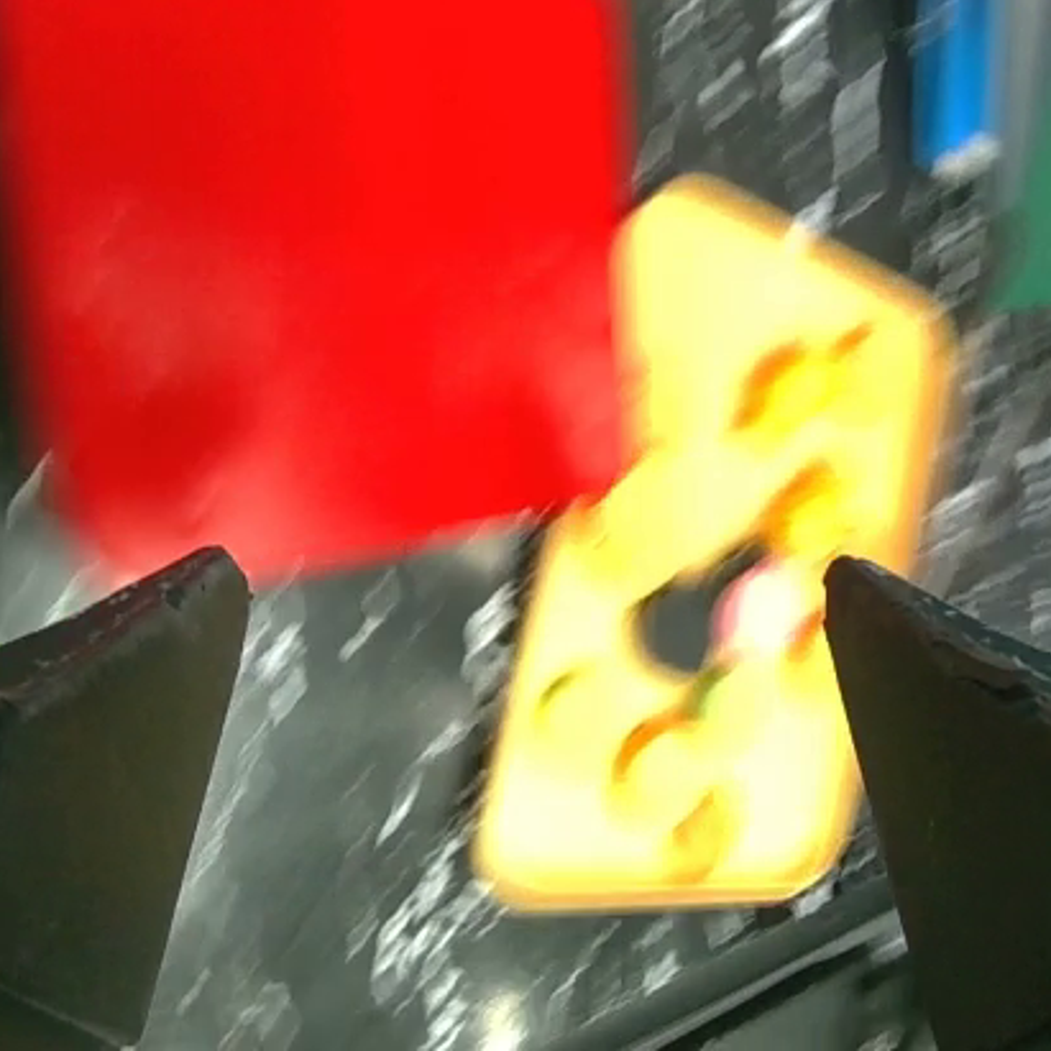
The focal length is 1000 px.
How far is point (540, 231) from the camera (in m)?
0.318
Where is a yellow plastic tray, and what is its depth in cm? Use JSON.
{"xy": [648, 783], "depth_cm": 43.7}
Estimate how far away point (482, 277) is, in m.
0.307
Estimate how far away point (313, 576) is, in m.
0.358
